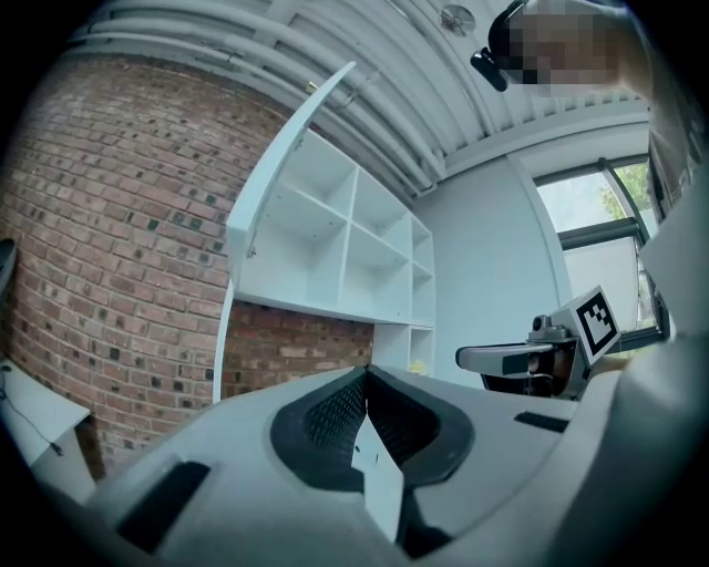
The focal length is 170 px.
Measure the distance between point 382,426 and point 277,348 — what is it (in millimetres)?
683

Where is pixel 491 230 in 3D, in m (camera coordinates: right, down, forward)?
(1.016, -0.396, 1.074)

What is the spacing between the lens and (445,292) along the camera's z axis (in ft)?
4.13

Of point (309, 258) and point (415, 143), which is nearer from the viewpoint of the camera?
point (309, 258)

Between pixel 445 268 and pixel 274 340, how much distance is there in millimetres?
1315

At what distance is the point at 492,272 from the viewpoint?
3.350 ft

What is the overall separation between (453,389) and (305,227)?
67.8cm

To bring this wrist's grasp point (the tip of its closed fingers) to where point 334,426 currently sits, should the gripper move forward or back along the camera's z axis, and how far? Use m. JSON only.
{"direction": "back", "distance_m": 0.044}

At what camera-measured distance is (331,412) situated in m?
0.07

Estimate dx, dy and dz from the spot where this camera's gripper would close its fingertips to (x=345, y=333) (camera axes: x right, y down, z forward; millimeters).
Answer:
(-87, 226, 763)

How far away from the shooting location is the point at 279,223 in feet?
1.98

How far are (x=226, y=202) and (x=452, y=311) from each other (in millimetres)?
1523

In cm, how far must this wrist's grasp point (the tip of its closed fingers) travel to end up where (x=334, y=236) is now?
57.9

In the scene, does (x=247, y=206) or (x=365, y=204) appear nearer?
(x=247, y=206)

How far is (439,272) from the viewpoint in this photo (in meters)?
1.34

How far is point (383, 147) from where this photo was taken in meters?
1.14

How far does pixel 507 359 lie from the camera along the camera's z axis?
0.419 feet

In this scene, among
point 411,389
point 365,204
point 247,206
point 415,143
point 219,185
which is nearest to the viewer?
point 411,389

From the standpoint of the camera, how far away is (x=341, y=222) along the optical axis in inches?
23.16

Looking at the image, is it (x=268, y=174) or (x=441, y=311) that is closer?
(x=268, y=174)

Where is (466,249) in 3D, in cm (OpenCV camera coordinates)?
(85.8, -25.9, 120.1)

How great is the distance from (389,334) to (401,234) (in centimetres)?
56.3

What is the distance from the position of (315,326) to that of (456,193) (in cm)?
166.0

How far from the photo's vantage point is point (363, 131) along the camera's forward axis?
1.02 m

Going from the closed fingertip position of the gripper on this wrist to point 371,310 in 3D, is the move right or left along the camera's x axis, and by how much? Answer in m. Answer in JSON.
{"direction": "right", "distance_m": 0.059}

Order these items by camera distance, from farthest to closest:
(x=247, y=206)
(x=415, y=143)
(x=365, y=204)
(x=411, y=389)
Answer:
(x=415, y=143) > (x=365, y=204) > (x=247, y=206) > (x=411, y=389)

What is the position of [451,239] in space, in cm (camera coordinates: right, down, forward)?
(78.8, -36.4, 131.8)
